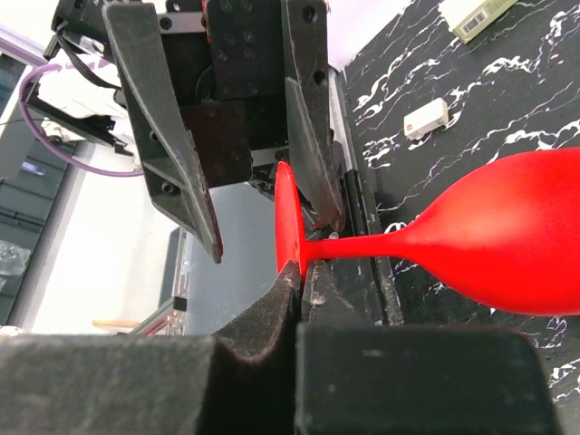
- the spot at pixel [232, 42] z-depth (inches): 8.2
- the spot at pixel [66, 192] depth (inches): 93.8
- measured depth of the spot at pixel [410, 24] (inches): 23.4
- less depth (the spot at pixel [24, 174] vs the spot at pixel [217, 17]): spot at pixel [217, 17]
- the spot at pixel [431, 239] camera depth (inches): 6.0
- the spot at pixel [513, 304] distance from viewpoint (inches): 5.7
